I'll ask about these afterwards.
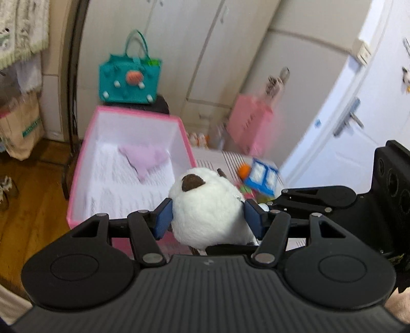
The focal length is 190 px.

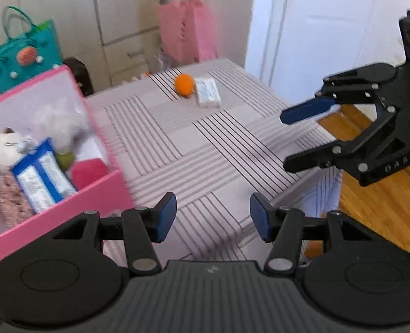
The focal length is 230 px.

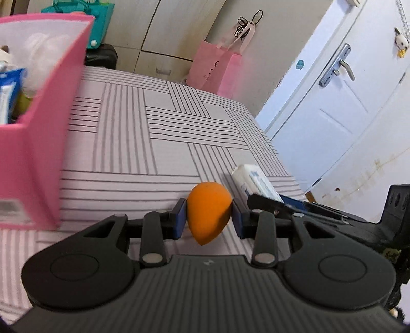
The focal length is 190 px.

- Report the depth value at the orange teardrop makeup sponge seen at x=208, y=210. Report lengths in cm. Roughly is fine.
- 14 cm
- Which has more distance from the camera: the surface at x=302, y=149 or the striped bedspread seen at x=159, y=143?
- the surface at x=302, y=149
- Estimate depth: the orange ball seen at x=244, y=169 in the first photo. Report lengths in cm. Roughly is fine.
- 54 cm
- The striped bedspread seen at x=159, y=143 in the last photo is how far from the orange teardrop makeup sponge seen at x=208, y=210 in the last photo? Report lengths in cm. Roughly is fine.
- 14 cm
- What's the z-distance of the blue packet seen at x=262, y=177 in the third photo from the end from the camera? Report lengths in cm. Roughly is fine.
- 49 cm
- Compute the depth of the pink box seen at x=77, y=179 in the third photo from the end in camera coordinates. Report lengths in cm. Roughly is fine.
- 24 cm
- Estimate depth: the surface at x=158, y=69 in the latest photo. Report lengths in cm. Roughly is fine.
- 103 cm
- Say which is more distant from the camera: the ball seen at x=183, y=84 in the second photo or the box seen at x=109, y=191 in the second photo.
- the ball
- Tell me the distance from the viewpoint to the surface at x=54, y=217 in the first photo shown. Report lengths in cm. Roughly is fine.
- 79 cm
